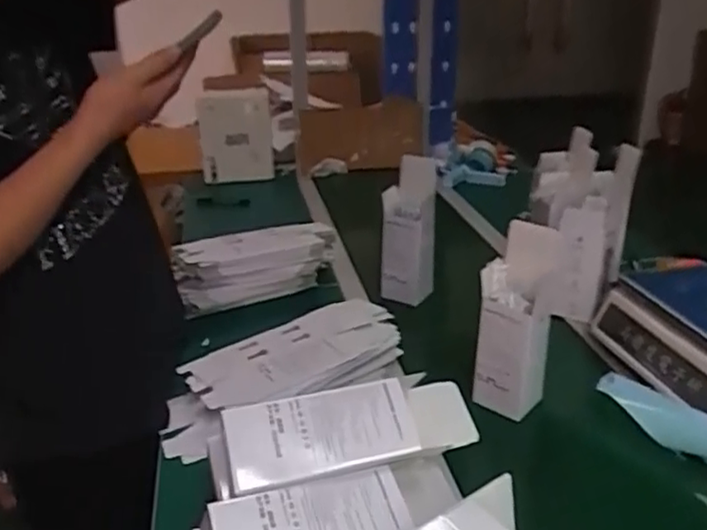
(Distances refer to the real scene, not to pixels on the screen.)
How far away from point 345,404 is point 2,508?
4.944ft

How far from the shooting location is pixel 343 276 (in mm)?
1232

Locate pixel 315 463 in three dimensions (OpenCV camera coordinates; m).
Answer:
(-0.032, 0.164, 0.547)

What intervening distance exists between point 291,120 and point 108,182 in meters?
0.994

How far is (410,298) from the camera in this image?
47.00 inches

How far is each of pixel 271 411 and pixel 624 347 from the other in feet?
1.977

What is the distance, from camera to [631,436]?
91.2 centimetres

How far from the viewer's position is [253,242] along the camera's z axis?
43.88 inches

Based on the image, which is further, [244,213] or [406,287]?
[244,213]

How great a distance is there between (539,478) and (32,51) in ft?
2.809

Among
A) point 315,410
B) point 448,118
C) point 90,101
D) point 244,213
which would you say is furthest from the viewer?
point 448,118

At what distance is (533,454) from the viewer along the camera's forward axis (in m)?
0.960

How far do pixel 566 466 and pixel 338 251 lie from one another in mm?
536

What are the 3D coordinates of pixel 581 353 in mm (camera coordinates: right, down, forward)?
(350, 137, 1018)

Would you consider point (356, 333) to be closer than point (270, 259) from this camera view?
Yes

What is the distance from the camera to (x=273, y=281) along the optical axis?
3.695ft

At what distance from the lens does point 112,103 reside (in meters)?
0.735

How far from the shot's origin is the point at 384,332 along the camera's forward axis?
0.993m

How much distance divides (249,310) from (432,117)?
88.5 centimetres

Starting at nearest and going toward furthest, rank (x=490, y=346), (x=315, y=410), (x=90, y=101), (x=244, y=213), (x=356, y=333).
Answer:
1. (x=315, y=410)
2. (x=90, y=101)
3. (x=490, y=346)
4. (x=356, y=333)
5. (x=244, y=213)

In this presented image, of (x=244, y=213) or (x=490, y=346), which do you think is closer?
(x=490, y=346)

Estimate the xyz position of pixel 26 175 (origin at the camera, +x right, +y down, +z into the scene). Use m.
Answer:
(-0.410, -0.112, 0.829)

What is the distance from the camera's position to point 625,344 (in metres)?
0.957
